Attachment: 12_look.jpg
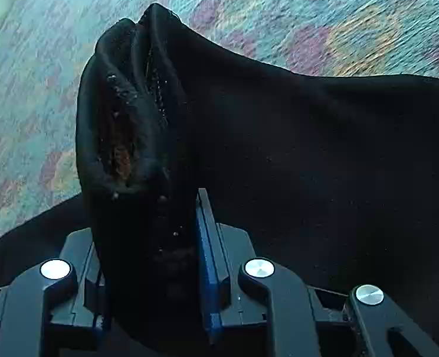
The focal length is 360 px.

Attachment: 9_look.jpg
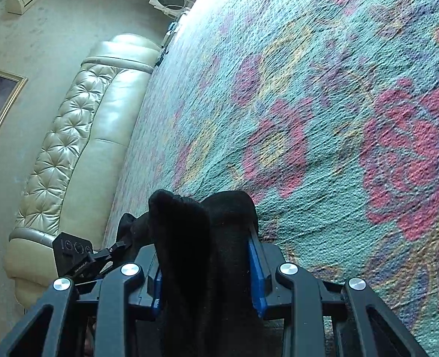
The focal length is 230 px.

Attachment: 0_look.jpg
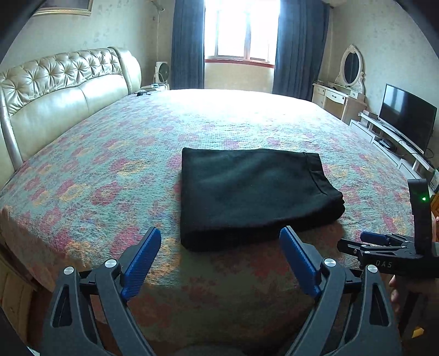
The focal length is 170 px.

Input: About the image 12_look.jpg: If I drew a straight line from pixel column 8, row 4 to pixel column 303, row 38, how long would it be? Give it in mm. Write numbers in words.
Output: one thousand six hundred twenty millimetres
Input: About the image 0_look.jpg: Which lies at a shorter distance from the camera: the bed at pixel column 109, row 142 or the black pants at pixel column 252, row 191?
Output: the black pants
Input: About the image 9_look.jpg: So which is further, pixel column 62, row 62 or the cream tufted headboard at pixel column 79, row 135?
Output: pixel column 62, row 62
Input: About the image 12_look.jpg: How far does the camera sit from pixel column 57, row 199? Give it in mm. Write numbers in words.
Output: four hundred seventy-seven millimetres
